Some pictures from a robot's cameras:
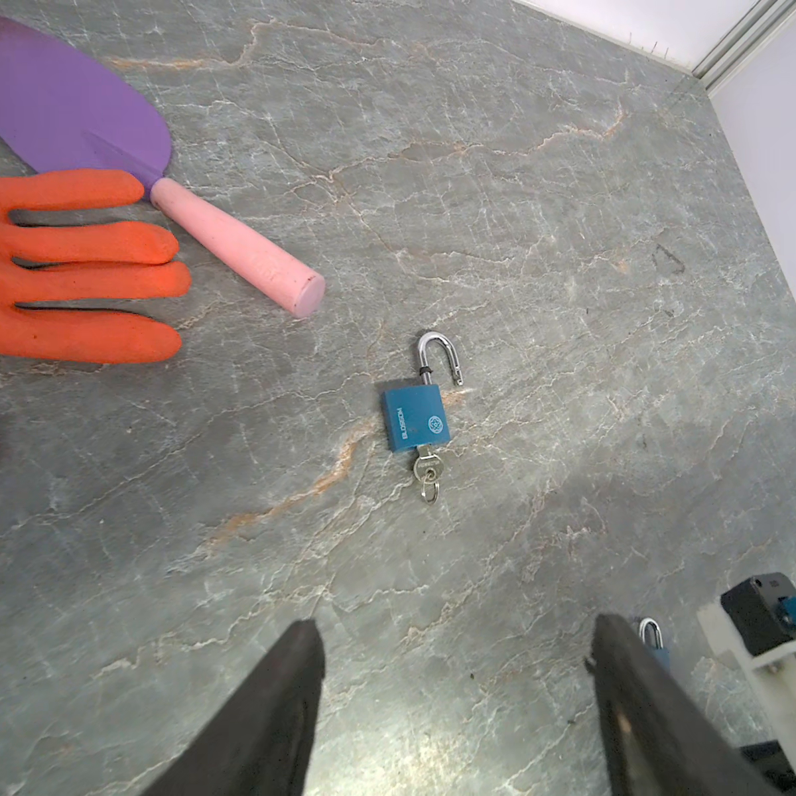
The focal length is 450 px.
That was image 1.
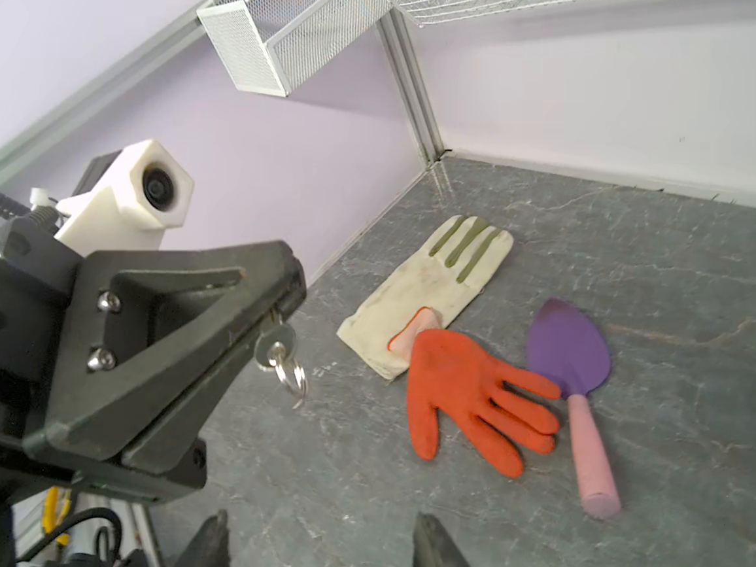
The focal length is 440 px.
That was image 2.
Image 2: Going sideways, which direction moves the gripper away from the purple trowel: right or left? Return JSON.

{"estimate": "left"}

